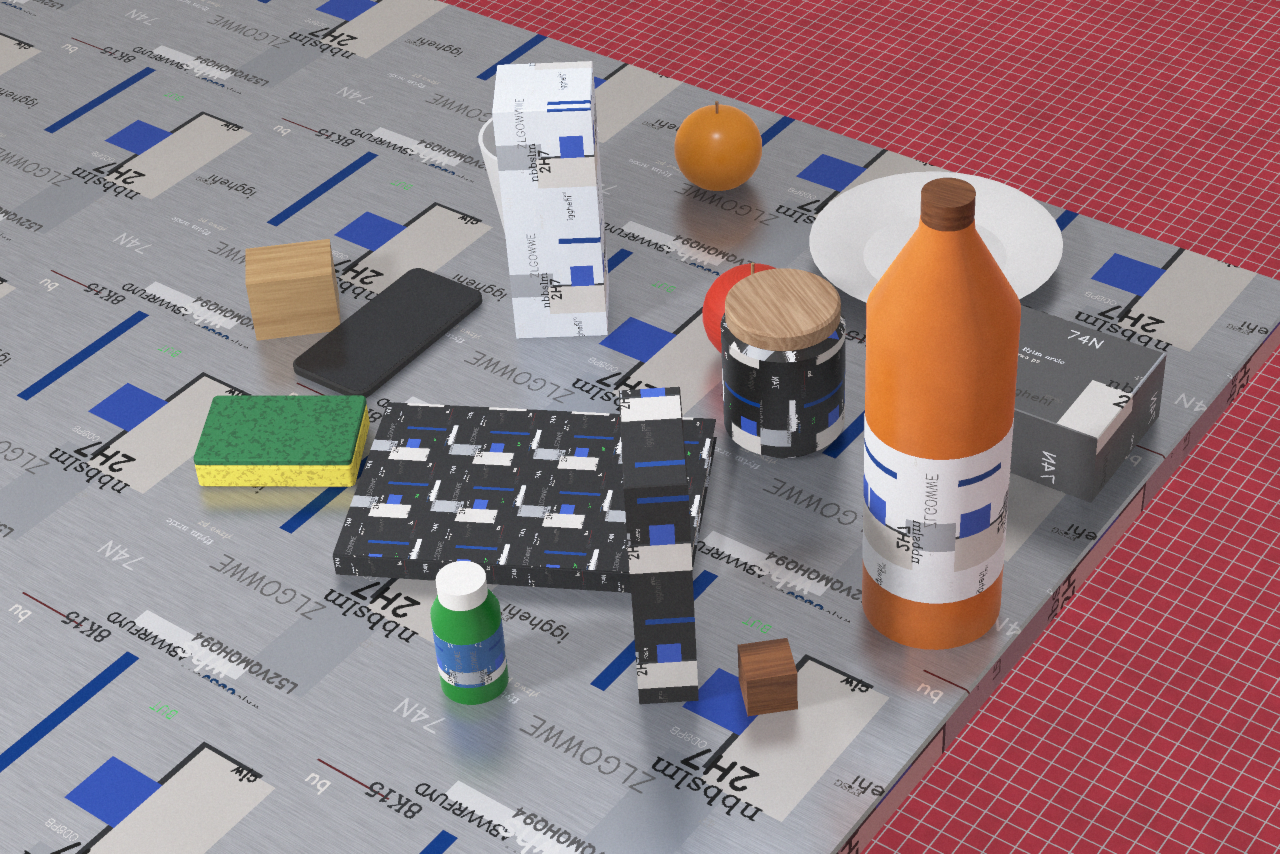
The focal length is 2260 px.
Input: the camera and the jar at pixel (x=783, y=363) more than 3.8 feet apart?
A) Yes B) No
Output: A)
Input: The jar at pixel (x=783, y=363) is how far from the bottle at pixel (x=938, y=430)?
A) 0.7 feet B) 2.7 feet C) 1.4 feet
Output: A)
Input: Find the depth of the block at pixel (x=292, y=289).
A) 5.5 feet B) 9.1 feet C) 3.3 feet D) 2.0 feet
Output: A)
